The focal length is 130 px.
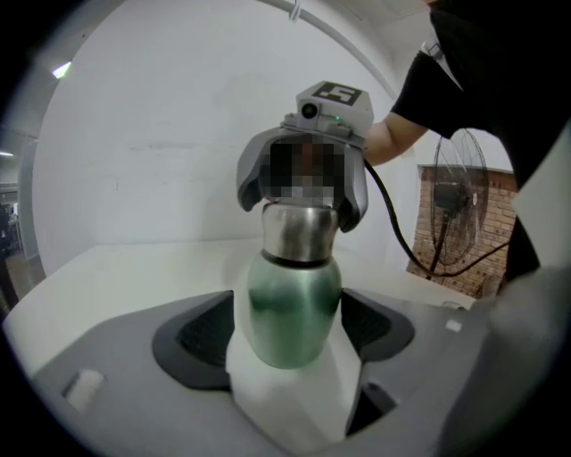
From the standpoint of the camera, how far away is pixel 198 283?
20.2 centimetres

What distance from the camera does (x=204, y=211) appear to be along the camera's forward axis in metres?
0.375

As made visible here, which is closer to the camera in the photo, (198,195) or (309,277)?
(309,277)

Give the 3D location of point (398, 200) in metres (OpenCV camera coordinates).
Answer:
(0.807, -0.201, 0.804)

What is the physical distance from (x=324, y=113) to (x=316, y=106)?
1.5 cm

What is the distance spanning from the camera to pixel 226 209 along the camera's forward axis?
40.6 cm

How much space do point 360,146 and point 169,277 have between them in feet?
1.182

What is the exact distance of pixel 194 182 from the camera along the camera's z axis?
34.2cm

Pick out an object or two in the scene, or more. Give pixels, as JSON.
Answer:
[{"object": "fan", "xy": [455, 214]}]

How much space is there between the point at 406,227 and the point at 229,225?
132.6cm

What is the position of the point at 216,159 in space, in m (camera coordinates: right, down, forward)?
(-0.215, -0.210, 0.358)

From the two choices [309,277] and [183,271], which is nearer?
[309,277]

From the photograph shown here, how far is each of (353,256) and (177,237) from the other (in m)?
0.539

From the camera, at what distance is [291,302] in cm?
6.0

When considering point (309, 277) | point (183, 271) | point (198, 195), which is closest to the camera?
point (309, 277)

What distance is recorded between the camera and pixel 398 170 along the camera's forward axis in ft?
2.442

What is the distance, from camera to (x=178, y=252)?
0.976ft

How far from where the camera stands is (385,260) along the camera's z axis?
35.00 inches
